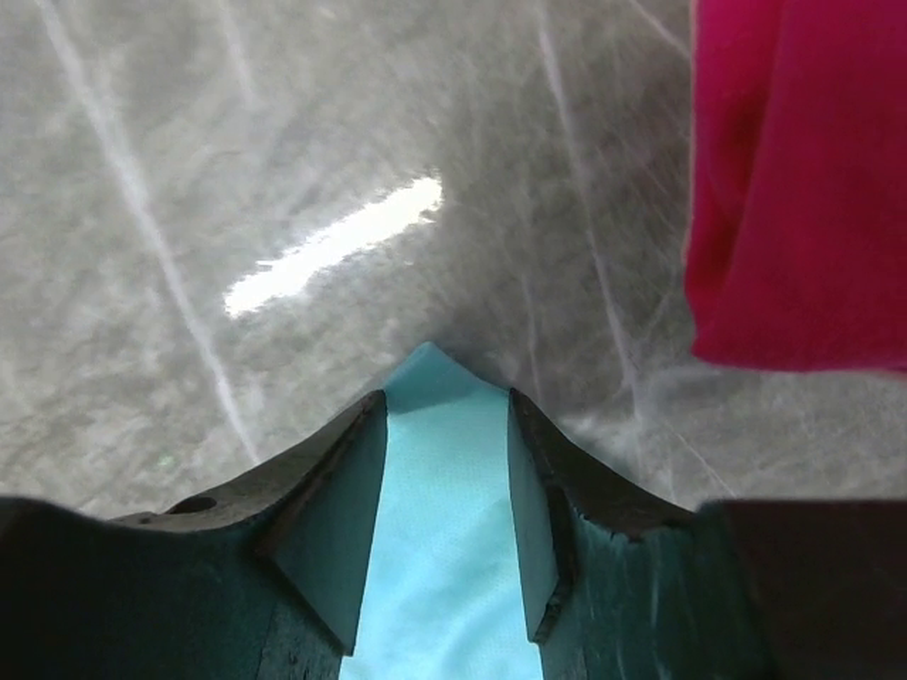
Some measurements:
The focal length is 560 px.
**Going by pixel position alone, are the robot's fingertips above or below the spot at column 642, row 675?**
above

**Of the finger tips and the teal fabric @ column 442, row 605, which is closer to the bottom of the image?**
the teal fabric @ column 442, row 605

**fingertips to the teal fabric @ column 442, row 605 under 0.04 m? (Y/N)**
N

